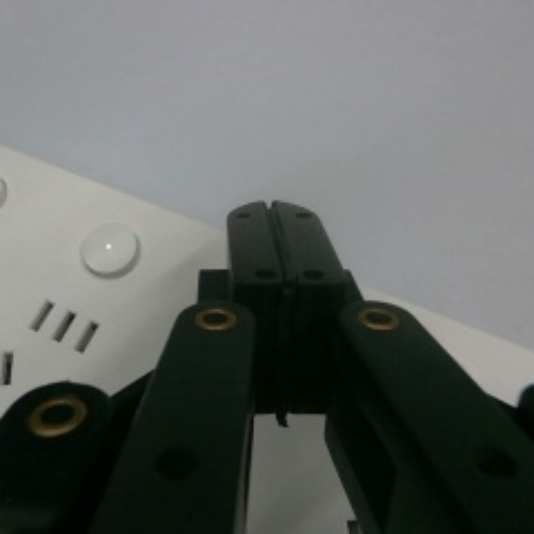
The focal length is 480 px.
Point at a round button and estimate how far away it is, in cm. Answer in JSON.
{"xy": [110, 245], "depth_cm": 12.1}
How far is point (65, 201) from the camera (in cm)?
12.9
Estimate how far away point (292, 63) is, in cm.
19.3
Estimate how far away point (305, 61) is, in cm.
19.3
